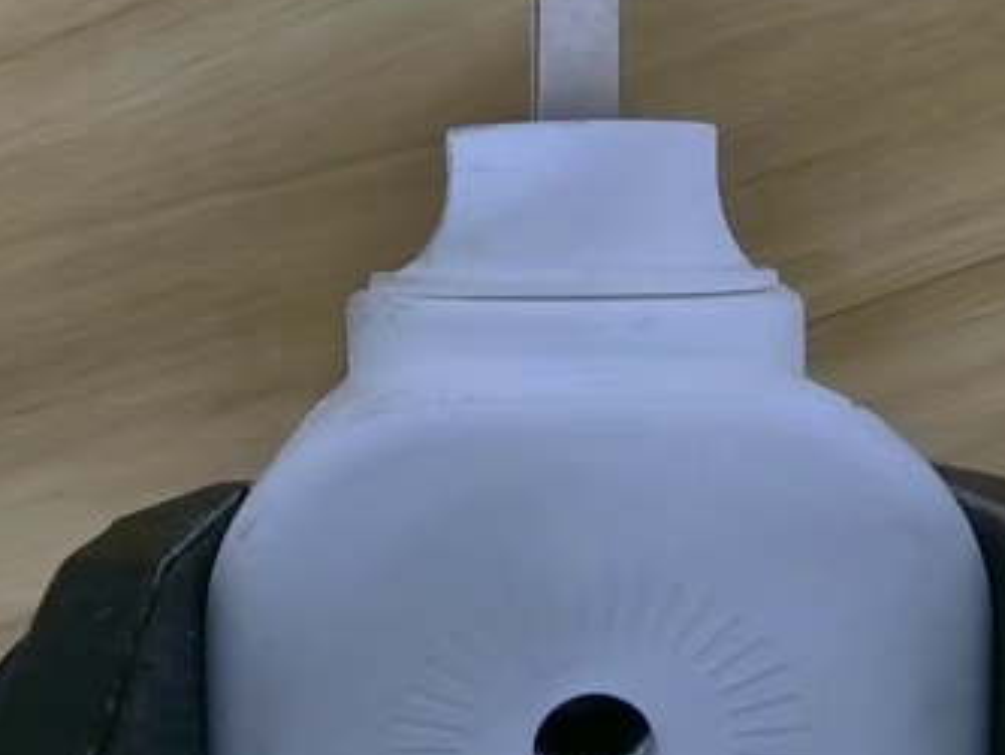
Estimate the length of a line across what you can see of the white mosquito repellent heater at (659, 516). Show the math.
True size ≈ 5.1 cm
Edge pixels: (236, 516), (964, 516)
Size in pixels = 964 - 236 = 728 px
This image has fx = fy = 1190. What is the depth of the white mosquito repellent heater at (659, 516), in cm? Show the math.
Distance from the camera = focal length · true size / size in pixels = 1190 · 5.1 / 728 = 8.3 cm
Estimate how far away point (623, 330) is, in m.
0.081
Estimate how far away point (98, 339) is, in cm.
12.1
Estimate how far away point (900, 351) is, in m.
0.121
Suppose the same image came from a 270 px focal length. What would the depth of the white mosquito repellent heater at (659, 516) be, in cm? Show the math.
Distance from the camera = focal length · true size / size in pixels = 270 · 5.1 / 728 = 1.9 cm
